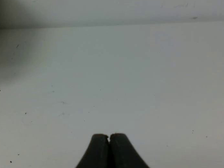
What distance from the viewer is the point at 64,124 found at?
354 mm

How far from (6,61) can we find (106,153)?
0.422m

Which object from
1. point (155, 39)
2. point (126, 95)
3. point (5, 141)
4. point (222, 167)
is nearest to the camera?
point (222, 167)

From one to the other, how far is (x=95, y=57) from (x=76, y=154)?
204 mm

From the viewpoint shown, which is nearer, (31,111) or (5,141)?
(5,141)

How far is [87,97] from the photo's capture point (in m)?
0.397

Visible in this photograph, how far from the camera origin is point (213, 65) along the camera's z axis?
0.459m

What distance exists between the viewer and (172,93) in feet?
1.321

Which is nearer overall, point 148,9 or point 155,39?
point 155,39

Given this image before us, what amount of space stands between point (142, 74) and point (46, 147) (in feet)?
0.615

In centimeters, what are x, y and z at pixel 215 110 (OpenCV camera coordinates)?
(13.0, 3.3, 37.5)

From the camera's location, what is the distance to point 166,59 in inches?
18.77

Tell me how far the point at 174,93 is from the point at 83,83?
130 mm

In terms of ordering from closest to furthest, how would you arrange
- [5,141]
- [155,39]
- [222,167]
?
[222,167], [5,141], [155,39]

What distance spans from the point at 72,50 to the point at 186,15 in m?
0.245

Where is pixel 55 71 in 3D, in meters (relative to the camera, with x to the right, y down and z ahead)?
(-0.089, -0.020, 0.451)

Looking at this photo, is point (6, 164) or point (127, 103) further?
point (127, 103)

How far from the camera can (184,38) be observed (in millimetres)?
531

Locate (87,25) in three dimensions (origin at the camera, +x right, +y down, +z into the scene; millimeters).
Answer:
(-50, -119, 589)

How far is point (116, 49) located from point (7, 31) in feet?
0.758

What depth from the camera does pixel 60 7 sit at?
0.565m

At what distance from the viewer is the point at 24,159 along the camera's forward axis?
0.312m

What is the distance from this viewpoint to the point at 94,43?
0.524 metres
